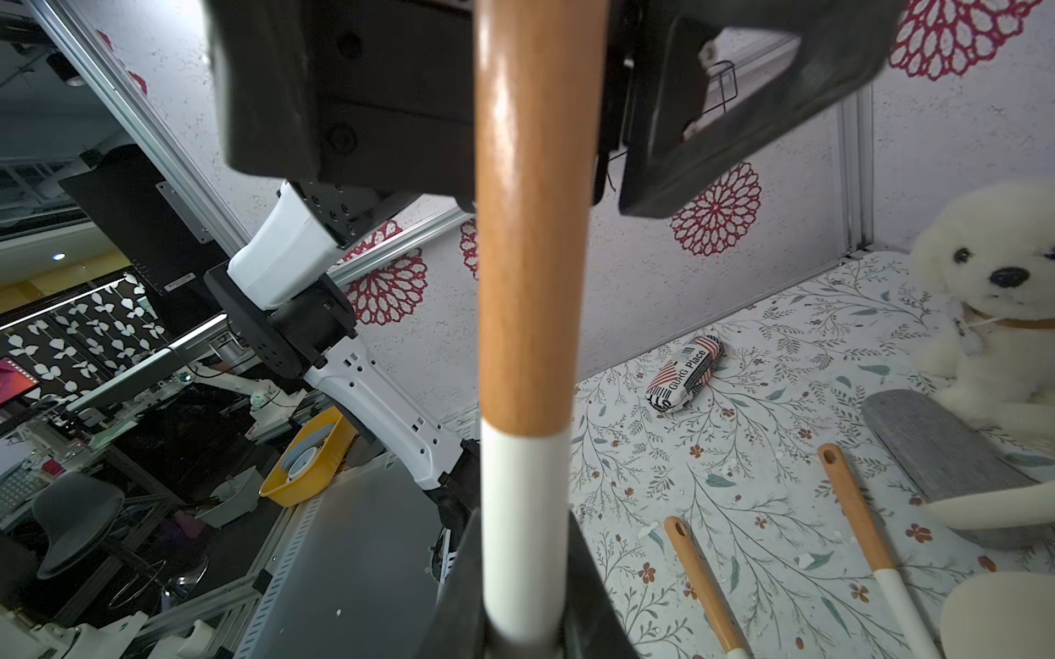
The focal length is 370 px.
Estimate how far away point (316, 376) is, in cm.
38.0
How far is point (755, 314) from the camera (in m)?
0.657
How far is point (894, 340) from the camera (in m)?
0.504
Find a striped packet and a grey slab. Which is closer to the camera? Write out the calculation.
Striped packet: pixel (685, 370), depth ≈ 57.3 cm
Grey slab: pixel (942, 456), depth ≈ 35.1 cm
Comparison: 35.1 < 57.3
Answer: grey slab
